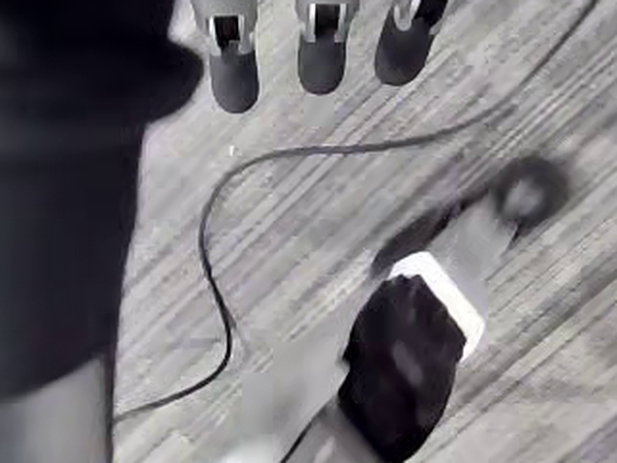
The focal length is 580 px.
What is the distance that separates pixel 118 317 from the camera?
0.263 ft

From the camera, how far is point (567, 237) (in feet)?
2.030

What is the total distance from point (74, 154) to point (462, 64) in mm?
626

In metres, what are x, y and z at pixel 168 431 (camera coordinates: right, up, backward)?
(-0.164, -0.232, -0.671)

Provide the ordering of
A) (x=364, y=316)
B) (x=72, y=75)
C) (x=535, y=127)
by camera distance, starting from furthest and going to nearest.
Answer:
(x=535, y=127), (x=364, y=316), (x=72, y=75)

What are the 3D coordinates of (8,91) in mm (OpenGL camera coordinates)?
(-29, 14, -54)

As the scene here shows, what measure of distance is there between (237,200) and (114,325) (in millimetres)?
594

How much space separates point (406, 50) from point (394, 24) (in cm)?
1.0

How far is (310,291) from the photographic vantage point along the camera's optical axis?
65.3cm

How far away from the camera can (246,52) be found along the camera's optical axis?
0.546 ft

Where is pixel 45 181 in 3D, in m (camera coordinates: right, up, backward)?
(-0.029, 0.005, -0.061)

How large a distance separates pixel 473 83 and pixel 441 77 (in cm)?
3.4

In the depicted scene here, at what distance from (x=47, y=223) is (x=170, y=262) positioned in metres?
0.631

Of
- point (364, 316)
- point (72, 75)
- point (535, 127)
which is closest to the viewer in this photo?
point (72, 75)

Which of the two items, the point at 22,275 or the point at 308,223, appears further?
the point at 308,223

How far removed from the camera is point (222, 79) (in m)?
0.174

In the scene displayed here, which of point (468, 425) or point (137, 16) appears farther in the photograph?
point (468, 425)

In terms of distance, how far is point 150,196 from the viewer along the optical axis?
0.686m

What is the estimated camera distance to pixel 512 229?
627 mm

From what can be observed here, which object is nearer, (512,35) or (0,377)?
(0,377)

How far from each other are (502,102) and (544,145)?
0.061 m

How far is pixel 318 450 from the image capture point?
0.322 meters

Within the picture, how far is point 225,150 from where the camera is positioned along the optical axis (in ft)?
2.210
